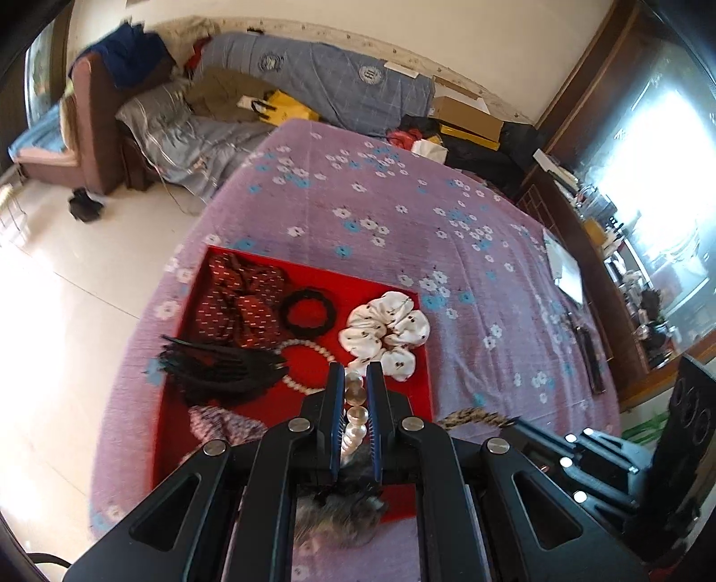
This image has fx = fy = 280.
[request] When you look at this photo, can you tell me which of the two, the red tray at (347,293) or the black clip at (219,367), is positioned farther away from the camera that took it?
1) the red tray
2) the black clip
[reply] 1) the red tray
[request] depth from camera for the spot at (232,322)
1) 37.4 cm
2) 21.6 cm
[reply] 2) 21.6 cm
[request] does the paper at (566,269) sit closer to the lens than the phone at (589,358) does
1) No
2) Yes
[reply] 1) No
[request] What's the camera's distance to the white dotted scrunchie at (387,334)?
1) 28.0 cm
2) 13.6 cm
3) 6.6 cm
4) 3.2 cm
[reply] 1) 28.0 cm
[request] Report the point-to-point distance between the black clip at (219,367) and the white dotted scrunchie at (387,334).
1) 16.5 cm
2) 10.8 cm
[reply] 1) 16.5 cm
